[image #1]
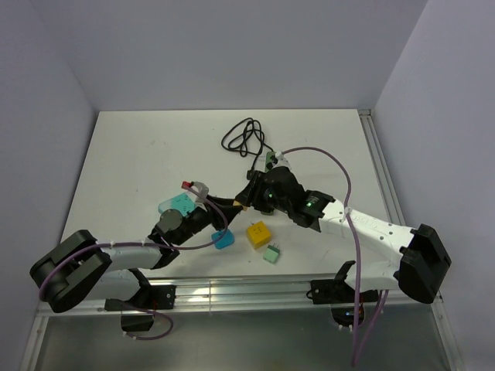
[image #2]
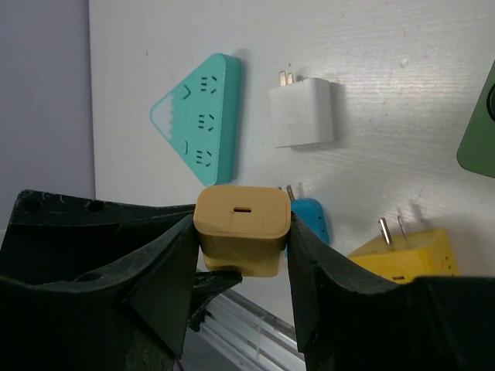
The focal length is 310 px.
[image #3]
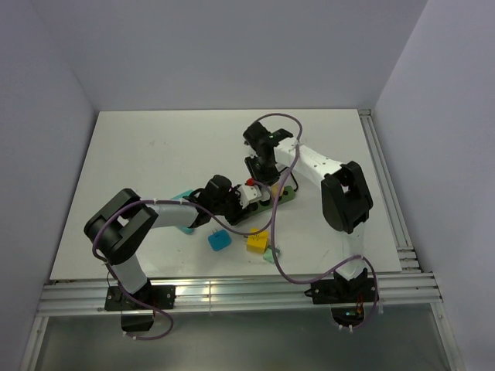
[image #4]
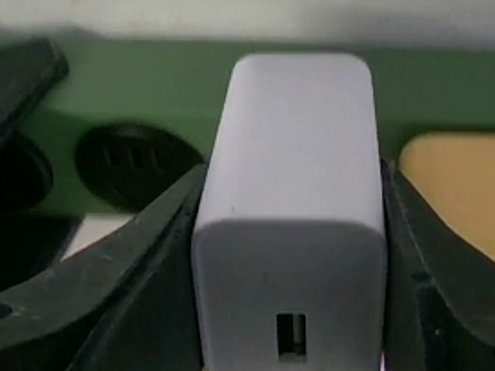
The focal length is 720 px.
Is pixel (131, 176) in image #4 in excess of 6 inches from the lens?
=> Yes.
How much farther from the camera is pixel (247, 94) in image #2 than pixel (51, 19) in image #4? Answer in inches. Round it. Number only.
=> 5
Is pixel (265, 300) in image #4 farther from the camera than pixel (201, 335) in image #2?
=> No.
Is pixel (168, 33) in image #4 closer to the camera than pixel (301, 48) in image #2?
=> Yes.
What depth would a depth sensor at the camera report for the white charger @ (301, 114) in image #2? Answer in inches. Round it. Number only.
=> 10
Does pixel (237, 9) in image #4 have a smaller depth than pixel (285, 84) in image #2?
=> Yes.
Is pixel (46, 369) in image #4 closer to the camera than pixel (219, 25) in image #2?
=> Yes.
